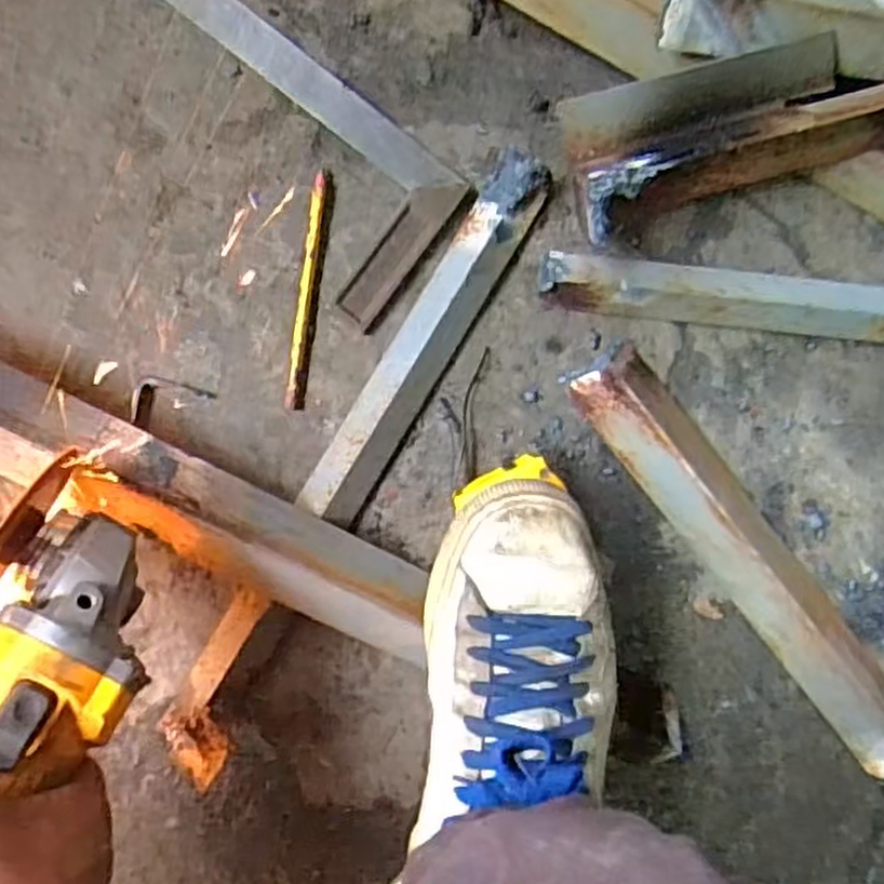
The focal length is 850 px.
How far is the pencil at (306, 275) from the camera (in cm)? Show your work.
Edges: (322, 169), (292, 410)
Physical size across the view ~ 14.4 cm
Size in pixels = sqrt((322 - 292)**2 + (410 - 169)**2) = 243 px
Distance = focal length * physical size / size in pixels = 850 * 14.4 / 243 = 50.4 cm
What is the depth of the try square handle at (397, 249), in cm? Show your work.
Edges: (460, 183), (351, 320)
Physical size across the view ~ 10.5 cm
Size in pixels = sqrt((460 - 351)**2 + (320 - 183)**2) = 175 px
Distance = focal length * physical size / size in pixels = 850 * 10.5 / 175 = 51.0 cm
